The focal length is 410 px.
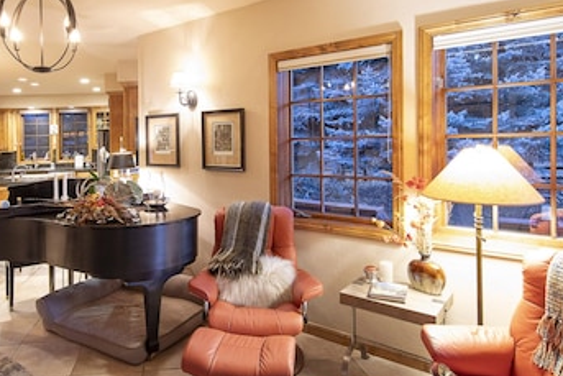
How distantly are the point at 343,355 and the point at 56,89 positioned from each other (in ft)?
23.6

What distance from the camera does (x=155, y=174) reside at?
13.7 ft

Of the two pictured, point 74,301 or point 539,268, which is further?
point 74,301

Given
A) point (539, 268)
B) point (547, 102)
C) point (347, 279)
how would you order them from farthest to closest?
1. point (347, 279)
2. point (547, 102)
3. point (539, 268)

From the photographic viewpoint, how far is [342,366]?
270 cm

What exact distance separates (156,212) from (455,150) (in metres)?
2.07

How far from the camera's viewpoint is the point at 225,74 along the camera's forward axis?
11.8 feet

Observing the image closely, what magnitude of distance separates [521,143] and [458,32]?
76 cm

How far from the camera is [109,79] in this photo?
5774mm

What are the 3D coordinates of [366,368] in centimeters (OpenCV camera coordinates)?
(51, 118, 282)

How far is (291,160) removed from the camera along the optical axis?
3441 millimetres

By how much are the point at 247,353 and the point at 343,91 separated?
2055 mm

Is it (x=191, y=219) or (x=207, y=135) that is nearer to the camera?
(x=191, y=219)

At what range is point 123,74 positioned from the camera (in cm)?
501

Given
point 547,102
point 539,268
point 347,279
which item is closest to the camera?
point 539,268

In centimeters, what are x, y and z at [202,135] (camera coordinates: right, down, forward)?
(-78, -49, 375)

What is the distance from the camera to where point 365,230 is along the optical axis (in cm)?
308

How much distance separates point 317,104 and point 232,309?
1733 millimetres

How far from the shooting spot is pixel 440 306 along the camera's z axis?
8.07ft

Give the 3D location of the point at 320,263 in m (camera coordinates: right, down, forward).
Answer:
(0.26, 0.58, 3.26)

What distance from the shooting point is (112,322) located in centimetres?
292

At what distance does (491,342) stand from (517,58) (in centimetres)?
164
